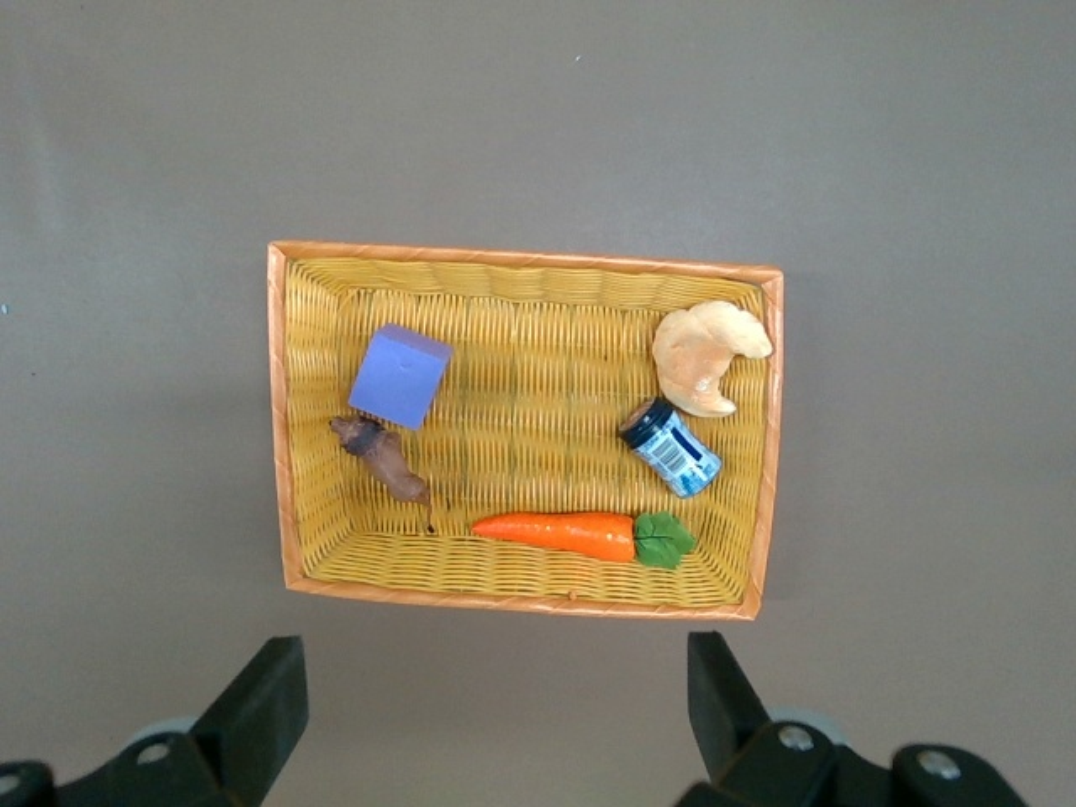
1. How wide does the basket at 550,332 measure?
39.4 cm
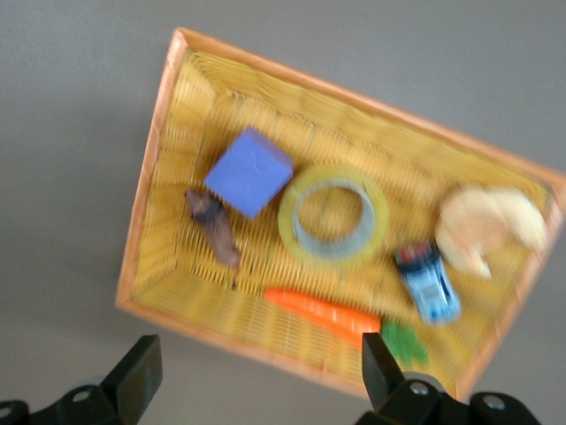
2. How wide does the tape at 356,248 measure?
10.9 cm
